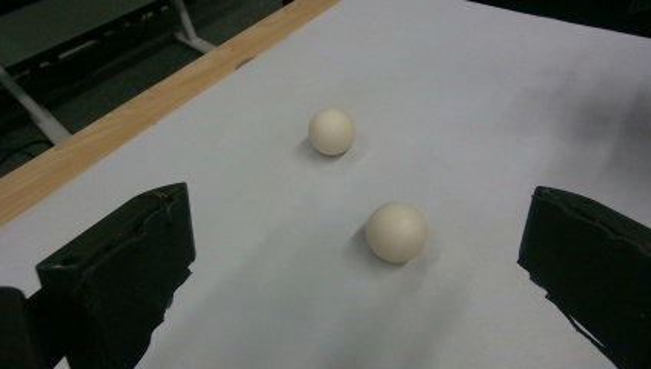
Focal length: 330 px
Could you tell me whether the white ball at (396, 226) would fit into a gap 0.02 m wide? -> no
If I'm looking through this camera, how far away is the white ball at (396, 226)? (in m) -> roughly 0.208 m
